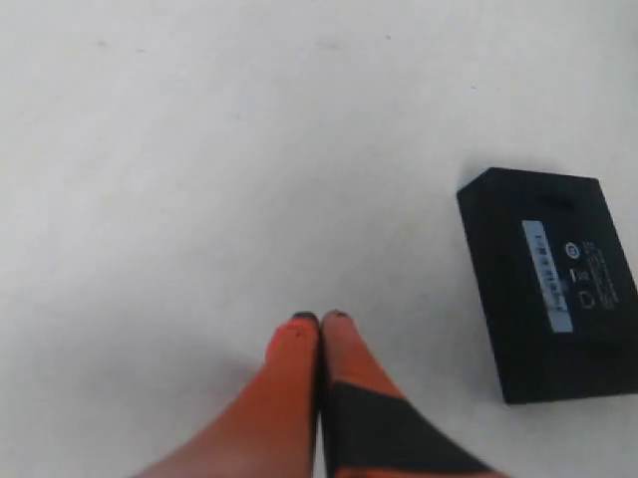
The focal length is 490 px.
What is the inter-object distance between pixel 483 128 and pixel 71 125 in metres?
0.171

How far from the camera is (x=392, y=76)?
220 millimetres

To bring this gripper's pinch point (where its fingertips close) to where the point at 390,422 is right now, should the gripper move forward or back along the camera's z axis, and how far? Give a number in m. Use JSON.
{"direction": "back", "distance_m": 0.047}

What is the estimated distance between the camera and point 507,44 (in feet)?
0.855

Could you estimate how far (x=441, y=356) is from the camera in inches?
6.80

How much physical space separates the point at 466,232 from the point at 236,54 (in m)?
0.115

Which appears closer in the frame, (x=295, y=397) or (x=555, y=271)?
(x=295, y=397)

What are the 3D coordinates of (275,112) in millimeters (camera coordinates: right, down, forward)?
(-16, -40, 189)

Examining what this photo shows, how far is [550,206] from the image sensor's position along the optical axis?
184 millimetres

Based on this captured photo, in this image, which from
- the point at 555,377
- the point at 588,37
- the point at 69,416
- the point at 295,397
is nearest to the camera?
the point at 295,397

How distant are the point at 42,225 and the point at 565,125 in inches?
9.29

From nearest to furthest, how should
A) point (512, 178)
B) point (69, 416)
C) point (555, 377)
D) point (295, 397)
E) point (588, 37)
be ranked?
point (295, 397) → point (69, 416) → point (555, 377) → point (512, 178) → point (588, 37)

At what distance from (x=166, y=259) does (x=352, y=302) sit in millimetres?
63

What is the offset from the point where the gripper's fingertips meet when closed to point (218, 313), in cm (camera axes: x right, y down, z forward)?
(-3.2, -0.2, 3.2)

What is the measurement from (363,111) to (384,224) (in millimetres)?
51

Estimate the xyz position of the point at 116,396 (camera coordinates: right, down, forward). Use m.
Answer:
(-0.054, 0.049, 0.133)

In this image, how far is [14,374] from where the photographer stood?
5.01 inches

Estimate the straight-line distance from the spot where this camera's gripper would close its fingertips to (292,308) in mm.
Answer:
42

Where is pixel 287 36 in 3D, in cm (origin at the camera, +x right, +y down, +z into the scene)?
(-1.3, -7.6, 20.7)

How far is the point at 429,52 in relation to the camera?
0.772 feet

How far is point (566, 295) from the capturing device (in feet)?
0.552

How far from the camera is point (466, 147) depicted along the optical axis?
0.218 meters

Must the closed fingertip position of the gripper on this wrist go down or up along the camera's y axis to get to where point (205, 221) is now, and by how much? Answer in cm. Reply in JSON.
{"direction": "up", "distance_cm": 3.0}

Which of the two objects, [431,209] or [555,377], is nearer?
[555,377]

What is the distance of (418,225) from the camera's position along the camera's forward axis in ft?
0.629

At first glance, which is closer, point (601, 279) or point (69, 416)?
point (69, 416)

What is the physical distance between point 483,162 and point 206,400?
0.152 m
